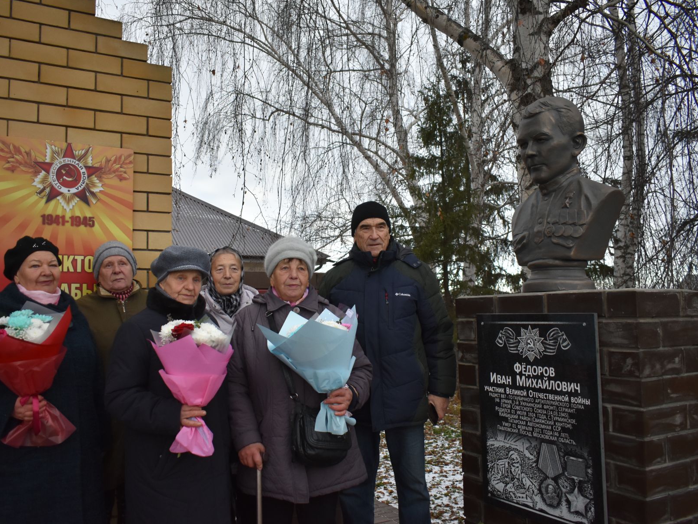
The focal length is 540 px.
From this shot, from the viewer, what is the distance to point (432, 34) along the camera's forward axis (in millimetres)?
4404

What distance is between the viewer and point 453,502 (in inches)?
187

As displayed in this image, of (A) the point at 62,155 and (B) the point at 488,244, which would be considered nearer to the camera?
(A) the point at 62,155

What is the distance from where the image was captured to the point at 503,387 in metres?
2.80

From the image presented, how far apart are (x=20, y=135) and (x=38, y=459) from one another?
6.04 ft

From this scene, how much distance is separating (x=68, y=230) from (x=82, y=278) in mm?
289

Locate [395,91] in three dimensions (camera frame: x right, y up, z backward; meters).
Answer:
(0.50, 1.83, -5.86)

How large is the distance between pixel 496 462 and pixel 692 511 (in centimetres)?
85

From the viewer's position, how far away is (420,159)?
32.3 ft

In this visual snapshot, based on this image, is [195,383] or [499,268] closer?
[195,383]

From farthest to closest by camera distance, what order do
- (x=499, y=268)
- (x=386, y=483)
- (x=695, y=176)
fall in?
1. (x=499, y=268)
2. (x=386, y=483)
3. (x=695, y=176)

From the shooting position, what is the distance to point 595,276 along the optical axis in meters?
7.62

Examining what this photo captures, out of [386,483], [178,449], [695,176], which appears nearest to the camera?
[178,449]

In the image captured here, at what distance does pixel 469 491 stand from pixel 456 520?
4.72ft

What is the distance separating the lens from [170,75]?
11.5 ft

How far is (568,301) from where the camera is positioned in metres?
2.56

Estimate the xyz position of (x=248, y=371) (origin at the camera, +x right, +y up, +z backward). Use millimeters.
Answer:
(-466, -504, -2471)

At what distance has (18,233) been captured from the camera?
2933 millimetres

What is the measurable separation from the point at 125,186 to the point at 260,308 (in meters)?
1.33

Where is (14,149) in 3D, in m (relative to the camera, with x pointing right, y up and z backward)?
(-1.87, 0.63, -2.95)

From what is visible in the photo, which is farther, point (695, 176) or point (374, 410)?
point (695, 176)

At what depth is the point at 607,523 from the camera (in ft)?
7.72

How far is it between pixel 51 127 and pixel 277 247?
5.37 feet
